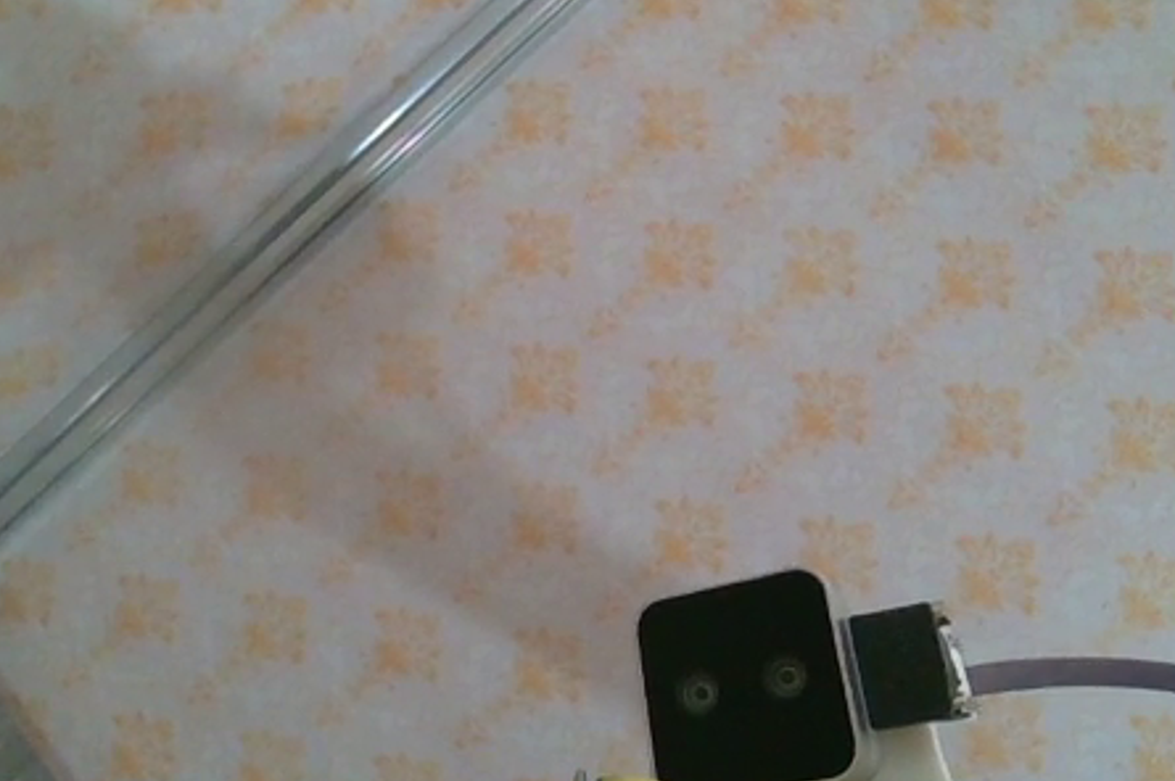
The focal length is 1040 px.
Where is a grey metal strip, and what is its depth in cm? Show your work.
Position in the image: (407, 120)
Edge pixels: (310, 165), (353, 212)
Span in pixels = sqrt((353 - 310)^2 + (212 - 165)^2) = 64 px
Physical span: about 4.1 cm
Depth = focal length * physical span / span in pixels = 1040 * 4.1 / 64 = 66.6 cm
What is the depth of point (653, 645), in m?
0.212
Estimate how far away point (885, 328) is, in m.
0.661
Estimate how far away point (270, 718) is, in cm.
69.2
